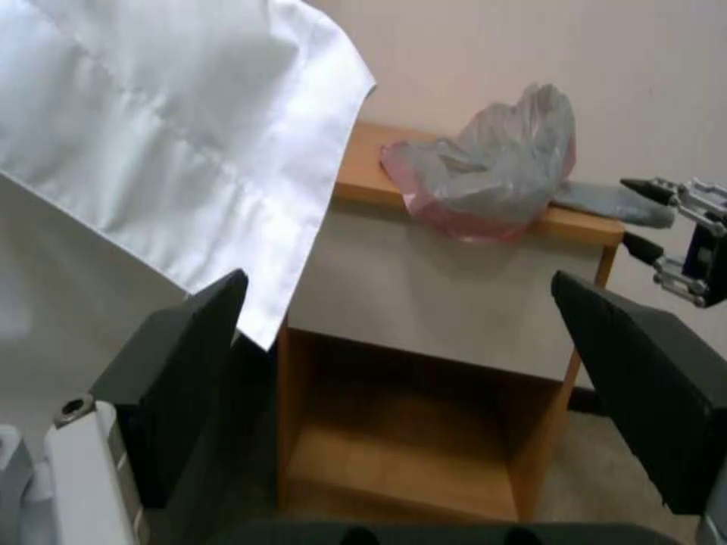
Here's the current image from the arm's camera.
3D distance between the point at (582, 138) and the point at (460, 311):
43.3 cm.
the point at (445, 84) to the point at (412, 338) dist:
39.8 cm.
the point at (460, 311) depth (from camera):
44.6 cm.
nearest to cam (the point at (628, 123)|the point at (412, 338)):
The point at (412, 338).
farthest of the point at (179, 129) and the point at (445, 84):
The point at (445, 84).
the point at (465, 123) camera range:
69.6 cm.
